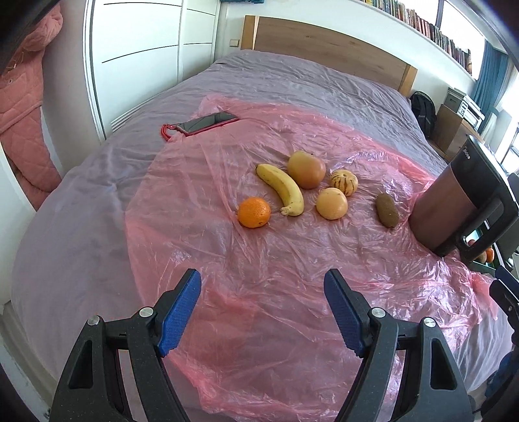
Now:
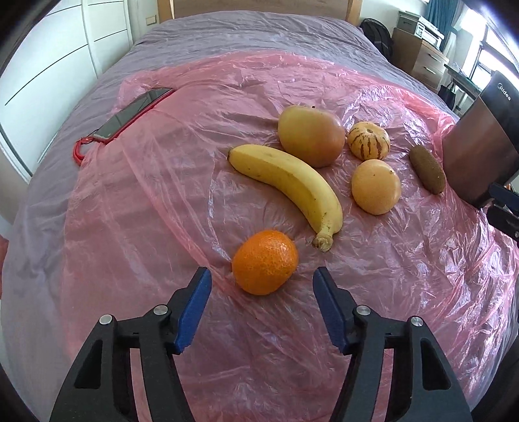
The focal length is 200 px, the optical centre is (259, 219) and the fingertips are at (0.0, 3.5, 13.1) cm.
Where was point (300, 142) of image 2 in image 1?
[296, 171]
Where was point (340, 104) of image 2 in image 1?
[336, 157]
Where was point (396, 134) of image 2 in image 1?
[371, 184]
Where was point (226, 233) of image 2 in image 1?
[241, 198]
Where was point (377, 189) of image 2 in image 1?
[327, 201]
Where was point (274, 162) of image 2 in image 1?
[277, 175]
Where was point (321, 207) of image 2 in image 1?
[291, 199]
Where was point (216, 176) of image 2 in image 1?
[247, 174]
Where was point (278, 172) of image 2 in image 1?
[277, 180]
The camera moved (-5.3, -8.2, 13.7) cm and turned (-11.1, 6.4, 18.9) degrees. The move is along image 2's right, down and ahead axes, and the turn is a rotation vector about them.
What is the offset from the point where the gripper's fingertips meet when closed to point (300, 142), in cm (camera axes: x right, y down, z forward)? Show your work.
Match in image 1: (296, 171)
Lens distortion: small
Corrected for the turn = (296, 171) rotated by (11.1, -6.4, -18.9) degrees = (250, 122)
Disparity in x = 250 - 300 = -50 px
Pixels from centre = 250 - 259 = -9 px
Depth = (focal length * move right - pixels from centre * move ahead) / disparity = (200 * (-5.3) - (-9) * 13.7) / (-50) = (-1060 - (-123.3)) / (-50) = -936.7 / (-50) = 18.7 cm
Right of the camera ~ 4.1 cm
Down from the camera ~ -7.7 cm
Offset = (right, down, depth) - fingertips = (4.1, -7.7, 18.7) - (0.0, 3.5, 13.1) = (4.1, -11.2, 5.6) cm
Is that point where the fingertips would close? no
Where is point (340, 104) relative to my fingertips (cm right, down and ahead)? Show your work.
Match in image 1: (336, 157)
Lens distortion: too large to triangulate
Depth ~ 23.4 cm
Right of the camera ~ 11.5 cm
Down from the camera ~ -16.5 cm
Offset = (right, down, depth) - fingertips = (11.5, -16.5, 23.4) - (0.0, 3.5, 13.1) = (11.5, -20.0, 10.3) cm
Is that point where the fingertips would close? no
